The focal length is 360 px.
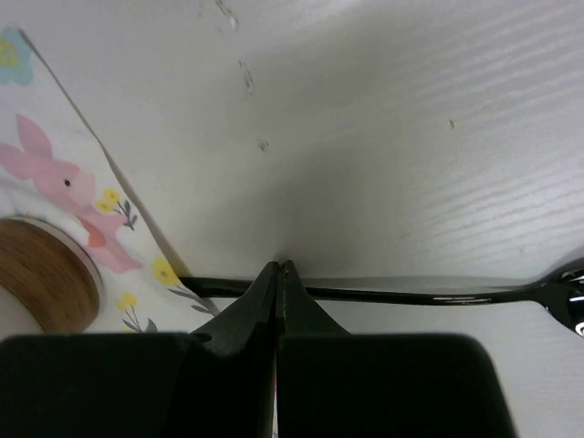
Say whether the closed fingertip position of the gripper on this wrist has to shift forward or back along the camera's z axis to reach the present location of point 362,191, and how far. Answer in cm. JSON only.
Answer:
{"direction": "back", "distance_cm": 2.2}

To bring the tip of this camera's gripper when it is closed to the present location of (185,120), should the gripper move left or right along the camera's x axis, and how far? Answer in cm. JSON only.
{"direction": "left", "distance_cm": 3.3}

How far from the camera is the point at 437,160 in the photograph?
0.382ft

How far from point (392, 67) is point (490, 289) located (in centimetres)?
8.9

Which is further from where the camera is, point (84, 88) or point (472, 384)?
point (84, 88)

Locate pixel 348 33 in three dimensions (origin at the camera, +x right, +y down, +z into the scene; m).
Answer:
(0.016, -0.055, 0.104)

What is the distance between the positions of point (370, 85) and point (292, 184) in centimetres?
4.3

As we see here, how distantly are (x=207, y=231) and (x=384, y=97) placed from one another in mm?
85

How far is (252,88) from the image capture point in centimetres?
11.8

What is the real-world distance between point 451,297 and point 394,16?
3.99 inches

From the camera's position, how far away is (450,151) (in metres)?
0.12

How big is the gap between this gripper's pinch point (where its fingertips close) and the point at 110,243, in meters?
0.08

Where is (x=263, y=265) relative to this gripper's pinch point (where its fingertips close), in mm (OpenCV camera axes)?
(-8, -1, 2)

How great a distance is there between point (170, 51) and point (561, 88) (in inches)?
4.66

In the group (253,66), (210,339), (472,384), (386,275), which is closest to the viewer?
(472,384)

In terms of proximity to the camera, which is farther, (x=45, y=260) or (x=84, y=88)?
(x=45, y=260)

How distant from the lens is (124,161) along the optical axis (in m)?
0.14

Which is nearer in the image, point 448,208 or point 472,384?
point 472,384

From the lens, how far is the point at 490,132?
11.0cm

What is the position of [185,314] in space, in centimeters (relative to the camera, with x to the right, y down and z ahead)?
(-5.3, 4.5, 17.5)

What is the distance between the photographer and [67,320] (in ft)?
0.52

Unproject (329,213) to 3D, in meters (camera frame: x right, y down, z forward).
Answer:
(0.013, -0.003, 0.134)

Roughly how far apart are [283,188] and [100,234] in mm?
89

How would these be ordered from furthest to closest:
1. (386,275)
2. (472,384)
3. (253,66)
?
(386,275)
(253,66)
(472,384)

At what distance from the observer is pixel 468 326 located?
146 mm

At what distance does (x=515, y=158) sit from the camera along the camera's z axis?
112 millimetres

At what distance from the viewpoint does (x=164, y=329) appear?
18.4 cm
